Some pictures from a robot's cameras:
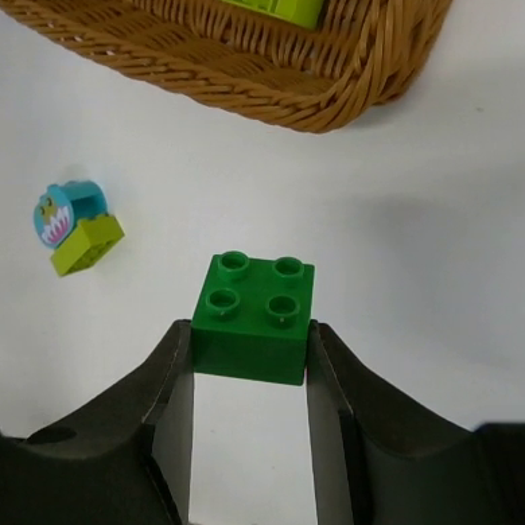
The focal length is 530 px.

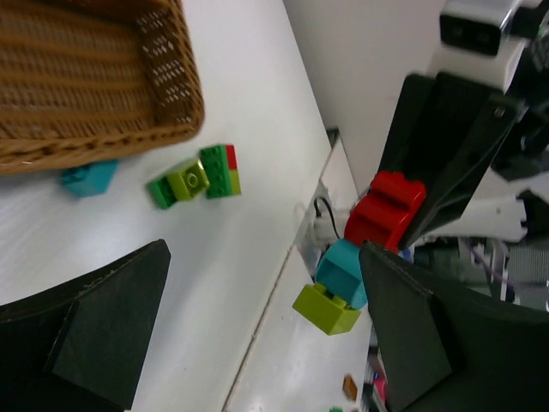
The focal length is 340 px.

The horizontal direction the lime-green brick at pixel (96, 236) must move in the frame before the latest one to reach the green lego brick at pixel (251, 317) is right.
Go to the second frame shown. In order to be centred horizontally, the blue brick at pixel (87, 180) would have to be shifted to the right.
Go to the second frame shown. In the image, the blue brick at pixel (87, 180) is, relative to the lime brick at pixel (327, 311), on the left.
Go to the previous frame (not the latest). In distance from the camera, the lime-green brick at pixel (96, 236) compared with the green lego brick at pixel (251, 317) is farther.
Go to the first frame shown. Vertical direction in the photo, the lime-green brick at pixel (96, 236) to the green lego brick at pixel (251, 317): down.
